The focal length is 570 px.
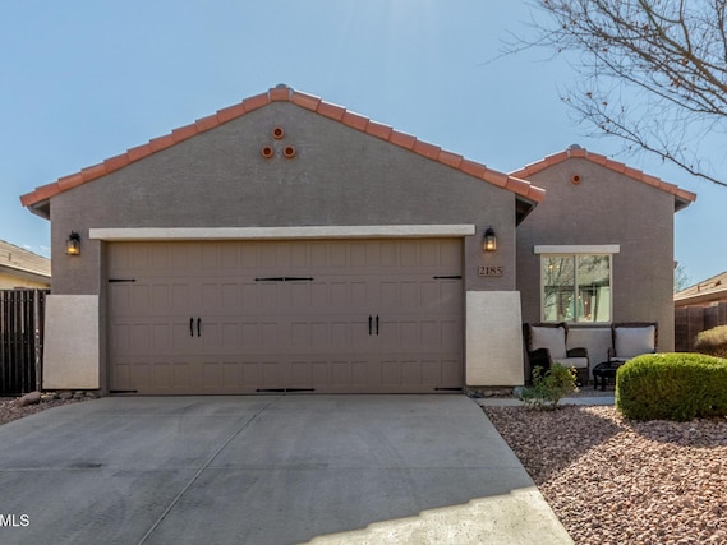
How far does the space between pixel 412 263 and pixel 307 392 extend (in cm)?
250

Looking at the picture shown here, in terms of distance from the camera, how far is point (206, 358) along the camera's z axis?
8.59 m

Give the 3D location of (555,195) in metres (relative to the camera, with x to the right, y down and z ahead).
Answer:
(3.74, -1.50, 11.26)

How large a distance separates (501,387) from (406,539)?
16.1 ft

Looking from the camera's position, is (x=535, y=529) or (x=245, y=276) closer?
(x=535, y=529)

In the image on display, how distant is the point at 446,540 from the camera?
12.3ft

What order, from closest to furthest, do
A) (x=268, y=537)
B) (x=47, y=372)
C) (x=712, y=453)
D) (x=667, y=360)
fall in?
1. (x=268, y=537)
2. (x=712, y=453)
3. (x=667, y=360)
4. (x=47, y=372)

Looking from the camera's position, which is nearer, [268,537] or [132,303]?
[268,537]

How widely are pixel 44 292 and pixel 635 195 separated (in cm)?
1083

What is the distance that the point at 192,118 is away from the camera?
8.53 metres

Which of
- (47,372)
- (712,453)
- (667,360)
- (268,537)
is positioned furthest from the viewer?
(47,372)

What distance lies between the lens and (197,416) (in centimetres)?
706

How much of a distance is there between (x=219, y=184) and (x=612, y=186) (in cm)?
759

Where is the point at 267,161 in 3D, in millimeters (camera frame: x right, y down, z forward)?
(-1429, -1655, 8463)

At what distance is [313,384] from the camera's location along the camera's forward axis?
8584mm

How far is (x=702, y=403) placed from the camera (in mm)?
5793

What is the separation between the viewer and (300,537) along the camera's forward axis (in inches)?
149

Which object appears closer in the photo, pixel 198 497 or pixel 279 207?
pixel 198 497

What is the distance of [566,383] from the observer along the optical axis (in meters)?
6.88

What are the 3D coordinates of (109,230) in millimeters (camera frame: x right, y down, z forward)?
(-3797, -630, 8419)

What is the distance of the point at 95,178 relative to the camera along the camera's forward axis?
8.48 meters

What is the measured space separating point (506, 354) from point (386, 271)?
2118 millimetres

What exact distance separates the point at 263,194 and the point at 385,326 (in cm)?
267
